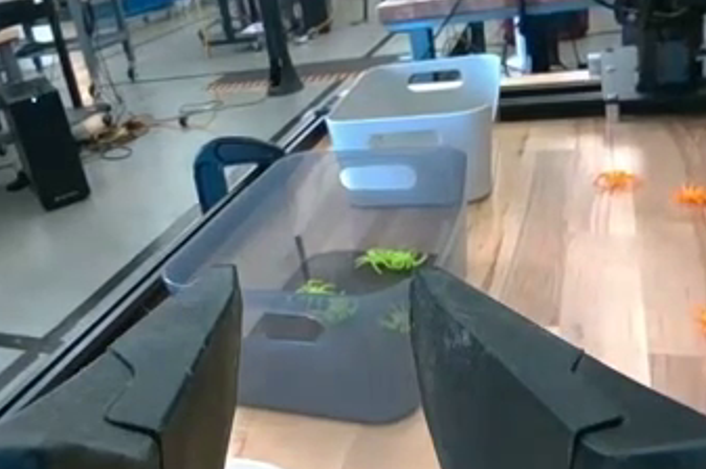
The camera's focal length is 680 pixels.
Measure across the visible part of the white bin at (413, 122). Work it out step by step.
True size ≈ 14.4 cm
Opposite edges: (330, 115), (490, 128)
Size in pixels = √((490 − 330)² + (128 − 115)²) = 161 px
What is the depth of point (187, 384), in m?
0.07
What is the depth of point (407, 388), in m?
0.34
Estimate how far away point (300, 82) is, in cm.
463.8
